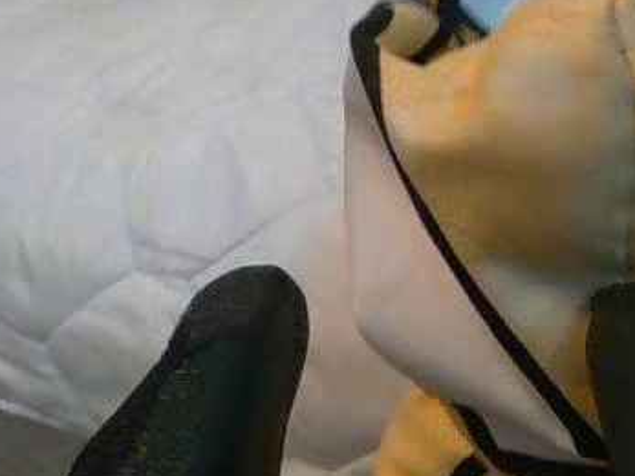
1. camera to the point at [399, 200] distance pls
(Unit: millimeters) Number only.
114
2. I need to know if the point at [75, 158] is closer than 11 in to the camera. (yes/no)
no
